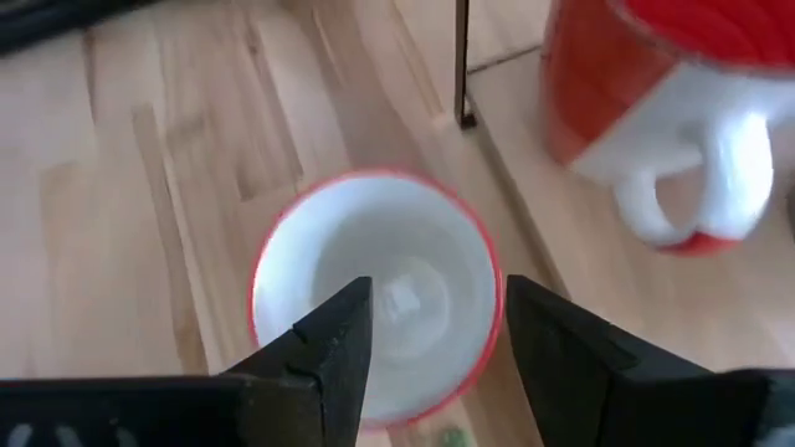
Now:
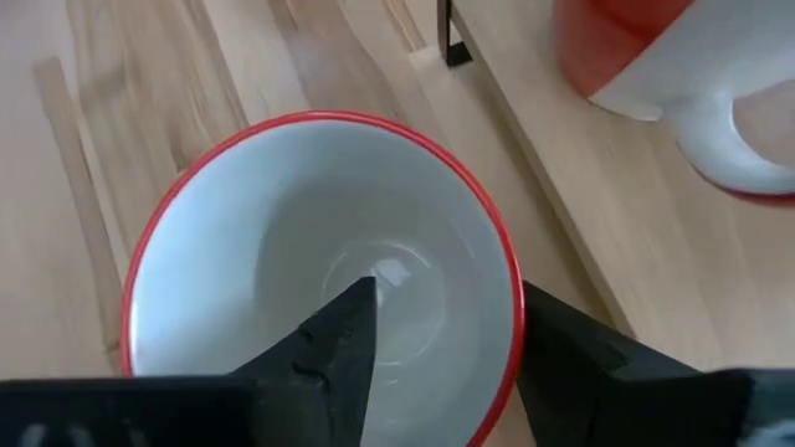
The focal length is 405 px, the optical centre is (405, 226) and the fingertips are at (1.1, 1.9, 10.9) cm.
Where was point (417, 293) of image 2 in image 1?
[430, 301]
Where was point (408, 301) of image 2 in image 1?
[423, 306]
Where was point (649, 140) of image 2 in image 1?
[609, 202]
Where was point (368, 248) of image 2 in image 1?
[395, 267]
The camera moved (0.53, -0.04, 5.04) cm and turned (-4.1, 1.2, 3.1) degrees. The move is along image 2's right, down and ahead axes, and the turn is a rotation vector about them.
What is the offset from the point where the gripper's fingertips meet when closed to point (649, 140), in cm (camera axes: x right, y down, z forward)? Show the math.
Match in image 1: (609, 202)
Lens distortion: small
Corrected for the turn = (609, 202) rotated by (4.1, -1.2, -3.1) degrees = (598, 162)
Disparity in x = 598 - 649 = -51 px
Pixels from centre = 598 - 405 = 193 px
Depth = (focal length × move right - pixels from centre × move ahead) / disparity = (405 × 0.53 - 193 × 5.04) / (-51) = (214.65 - 972.72) / (-51) = -758.07 / (-51) = 14.9 cm
Right of the camera = (x - centre x) × depth / focal length = (649 - 405) × 14.9 / 405 = 9.0 cm
Down from the camera = (y - centre y) × depth / focal length = (140 - 226) × 14.9 / 405 = -3.2 cm
Offset = (right, down, depth) - fingertips = (9.0, -3.2, 14.9) - (1.1, 1.9, 10.9) = (7.9, -5.1, 4.0) cm
Would closing now pinch that exact spot? no
